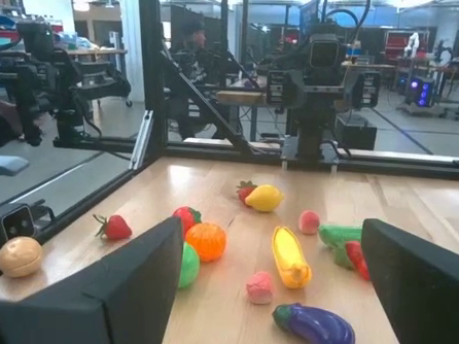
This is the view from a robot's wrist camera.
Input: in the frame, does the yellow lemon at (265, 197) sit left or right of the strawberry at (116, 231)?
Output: right
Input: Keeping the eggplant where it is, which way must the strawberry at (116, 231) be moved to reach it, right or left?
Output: right
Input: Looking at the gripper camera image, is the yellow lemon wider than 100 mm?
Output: No.
